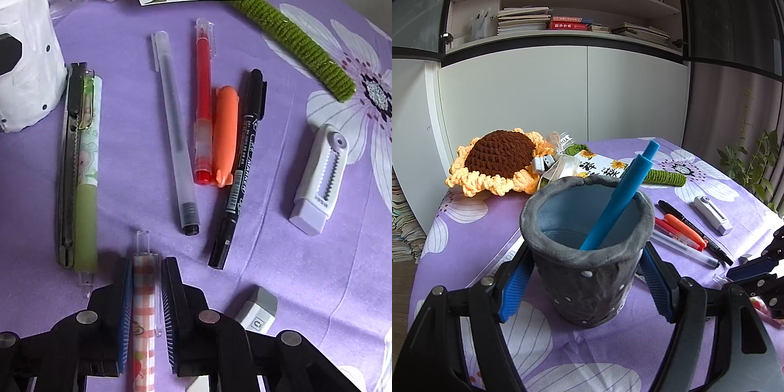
Input: which of the white slide eraser at (321, 177) and the green pen at (89, 177) does the camera see from farther away
Answer in a sentence.
Output: I'd go with the white slide eraser.
Input: How much farther into the scene does the orange highlighter at (225, 133) lie than the pink checked pen at (144, 334) (m)? Tell me briefly.
Output: Just about 0.036 metres.
Input: The red pen at (204, 102) nearer to the lens than the utility knife at (71, 159)?
Output: No.
Input: The purple flowered tablecloth at (279, 246) is how far from the camera (m)? Answer in a sentence.
Output: It's about 0.143 metres away.
Input: camera-to-point at (163, 79) minus camera-to-point at (27, 107) (m)? Tell me briefly.
Output: Close to 0.042 metres.
Input: I need to know if the small eraser at (258, 310) is closer than 0.091 metres to the camera.
Output: No.
Input: Give me the range from the camera to the black marker at (240, 168). Measure in m. Tell me briefly.
Output: About 0.143 metres.
Input: The point at (185, 34) is how far from the camera (m)? Tell me briefly.
Output: 0.184 metres from the camera.
